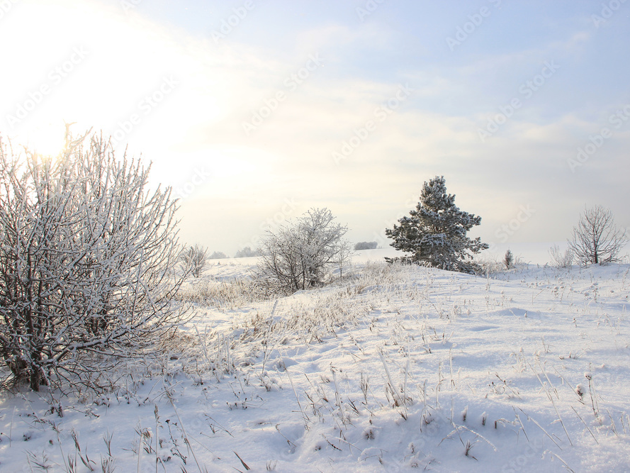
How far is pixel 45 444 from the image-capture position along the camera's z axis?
10.3 ft

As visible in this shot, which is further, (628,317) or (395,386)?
(628,317)

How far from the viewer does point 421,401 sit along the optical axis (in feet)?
9.46

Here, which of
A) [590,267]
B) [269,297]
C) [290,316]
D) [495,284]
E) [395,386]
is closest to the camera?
[395,386]

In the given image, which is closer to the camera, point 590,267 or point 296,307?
point 296,307

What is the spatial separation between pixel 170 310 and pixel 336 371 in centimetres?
286

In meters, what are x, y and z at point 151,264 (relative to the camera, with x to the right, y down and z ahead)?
(-2.44, 0.43, 5.42)

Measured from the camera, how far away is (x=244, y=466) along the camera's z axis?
255cm

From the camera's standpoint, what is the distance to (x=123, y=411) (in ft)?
12.3

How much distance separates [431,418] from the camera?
2.67 metres

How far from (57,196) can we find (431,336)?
16.0 ft

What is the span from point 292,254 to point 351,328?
11.2 metres

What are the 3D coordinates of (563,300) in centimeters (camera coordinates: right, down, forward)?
(504, 130, 713)

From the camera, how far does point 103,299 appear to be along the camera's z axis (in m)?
4.69

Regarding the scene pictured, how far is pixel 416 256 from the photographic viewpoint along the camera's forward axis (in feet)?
81.6

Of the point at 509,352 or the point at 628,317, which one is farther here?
the point at 628,317

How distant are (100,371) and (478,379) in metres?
4.26

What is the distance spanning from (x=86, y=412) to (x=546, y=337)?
5304 mm

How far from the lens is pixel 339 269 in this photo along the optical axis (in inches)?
727

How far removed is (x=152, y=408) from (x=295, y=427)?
174cm

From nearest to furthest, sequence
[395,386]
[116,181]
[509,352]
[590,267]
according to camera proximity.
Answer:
[395,386], [509,352], [116,181], [590,267]

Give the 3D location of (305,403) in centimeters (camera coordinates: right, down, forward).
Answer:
(-9, 161, 346)

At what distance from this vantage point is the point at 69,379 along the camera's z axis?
445cm
